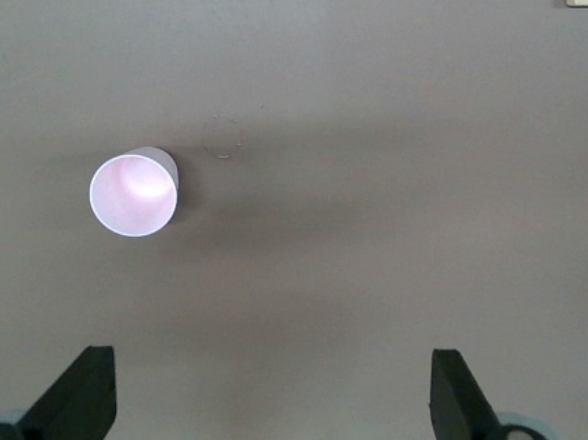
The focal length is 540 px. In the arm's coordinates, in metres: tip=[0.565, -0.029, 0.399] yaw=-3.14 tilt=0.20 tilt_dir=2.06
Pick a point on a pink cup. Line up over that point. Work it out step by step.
Pink cup: pixel (134, 186)
Going straight down, the gripper lands at: (262, 117)
Offset right in the image ≈ -0.134 m
Offset up in the image ≈ -0.065 m
Image right, in the arm's axes = (cos(yaw), sin(yaw)) = (cos(-3.14), sin(-3.14)) = (-1.000, -0.002)
Image up, in the arm's axes = (-sin(yaw), cos(yaw)) = (0.002, -1.000)
Move = offset right * image right + offset up * image up = -0.134 * (-1.000, -0.002) + (-0.065) * (0.002, -1.000) = (0.134, 0.065) m
Target = tip + move = (0.565, -0.029) + (0.134, 0.065) = (0.699, 0.036) m
Length of the move = sqrt(0.134^2 + 0.065^2) = 0.149 m
Already lined up (within 0.02 m)? 0.149 >= 0.02, so no
